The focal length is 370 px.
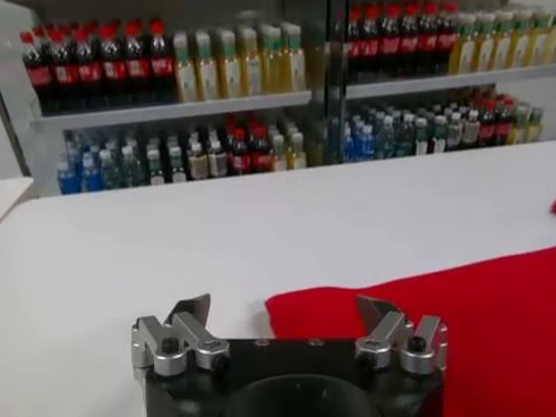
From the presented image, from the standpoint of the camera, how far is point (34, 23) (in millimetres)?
1255

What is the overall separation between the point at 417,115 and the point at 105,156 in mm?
1181

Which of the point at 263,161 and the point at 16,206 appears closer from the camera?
the point at 16,206

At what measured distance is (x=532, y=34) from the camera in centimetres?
138.9

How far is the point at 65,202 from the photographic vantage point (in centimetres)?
44.3

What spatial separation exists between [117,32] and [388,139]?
3.231ft

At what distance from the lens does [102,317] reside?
10.87 inches

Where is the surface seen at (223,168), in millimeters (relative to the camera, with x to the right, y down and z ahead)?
(-192, -140, 1305)

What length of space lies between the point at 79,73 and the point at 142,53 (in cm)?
19.2

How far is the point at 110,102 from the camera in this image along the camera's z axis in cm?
114.7

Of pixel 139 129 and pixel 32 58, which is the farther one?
pixel 139 129

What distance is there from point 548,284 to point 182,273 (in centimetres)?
29.2

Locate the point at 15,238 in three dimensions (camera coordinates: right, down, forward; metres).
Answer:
(-0.276, 0.031, 0.374)

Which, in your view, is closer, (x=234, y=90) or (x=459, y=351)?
(x=459, y=351)

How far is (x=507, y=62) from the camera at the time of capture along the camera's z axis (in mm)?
1415

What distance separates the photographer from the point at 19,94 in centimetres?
107.0

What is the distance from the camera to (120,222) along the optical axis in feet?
1.301

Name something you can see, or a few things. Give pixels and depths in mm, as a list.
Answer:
- red T-shirt [461, 328]: 262 mm
